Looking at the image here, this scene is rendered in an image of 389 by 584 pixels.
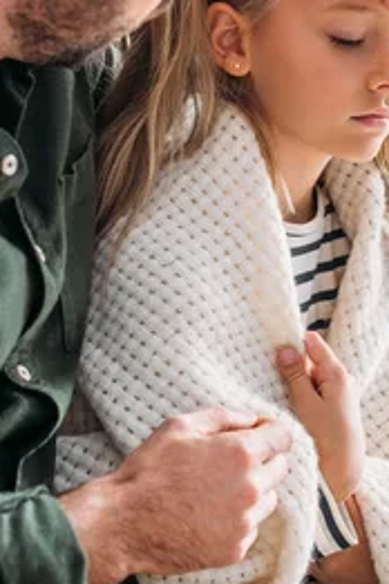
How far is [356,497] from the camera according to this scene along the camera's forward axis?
1582mm

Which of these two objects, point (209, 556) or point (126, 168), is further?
point (126, 168)

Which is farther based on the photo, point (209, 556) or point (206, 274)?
point (206, 274)

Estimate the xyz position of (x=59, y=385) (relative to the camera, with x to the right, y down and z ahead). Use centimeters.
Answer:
(-11, 8, 146)

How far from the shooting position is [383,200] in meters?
1.75

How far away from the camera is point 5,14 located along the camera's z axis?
1.31 m

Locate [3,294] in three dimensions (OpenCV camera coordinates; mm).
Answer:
(-140, 2, 1328)

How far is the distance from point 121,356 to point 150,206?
157 millimetres

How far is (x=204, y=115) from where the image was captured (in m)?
1.65

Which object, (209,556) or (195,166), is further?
(195,166)

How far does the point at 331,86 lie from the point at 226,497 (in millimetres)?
464

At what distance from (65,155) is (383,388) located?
0.45m

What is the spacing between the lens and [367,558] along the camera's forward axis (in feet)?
5.20

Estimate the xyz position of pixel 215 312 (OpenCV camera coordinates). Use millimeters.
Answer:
(18, 17, 1564)

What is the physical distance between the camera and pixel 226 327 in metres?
1.57

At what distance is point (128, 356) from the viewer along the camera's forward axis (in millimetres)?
1525

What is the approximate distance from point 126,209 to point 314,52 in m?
0.23

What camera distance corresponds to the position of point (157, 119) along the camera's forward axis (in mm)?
1624

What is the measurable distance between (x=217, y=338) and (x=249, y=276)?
0.07 meters

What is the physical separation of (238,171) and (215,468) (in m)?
0.37

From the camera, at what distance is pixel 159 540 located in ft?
4.35
